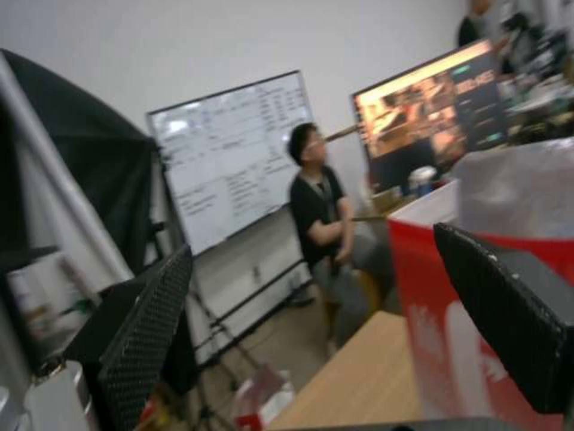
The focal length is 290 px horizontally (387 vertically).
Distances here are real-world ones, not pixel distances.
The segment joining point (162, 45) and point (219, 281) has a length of 1.53m.
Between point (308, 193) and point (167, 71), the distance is 1.38m.
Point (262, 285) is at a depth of 2.85m.
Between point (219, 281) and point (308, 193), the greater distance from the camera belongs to point (219, 281).
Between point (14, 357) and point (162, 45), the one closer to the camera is point (14, 357).
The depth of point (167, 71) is 2.29m.
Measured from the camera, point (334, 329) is 2.04m away.
